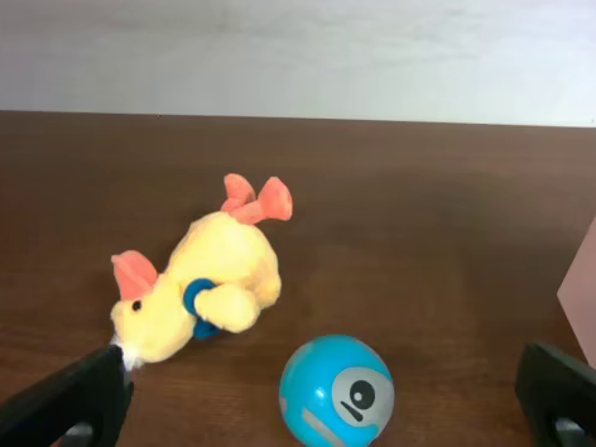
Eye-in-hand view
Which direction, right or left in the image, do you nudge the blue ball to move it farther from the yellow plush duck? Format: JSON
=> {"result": "right"}
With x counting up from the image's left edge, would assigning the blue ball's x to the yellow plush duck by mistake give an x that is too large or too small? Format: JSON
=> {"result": "too large"}
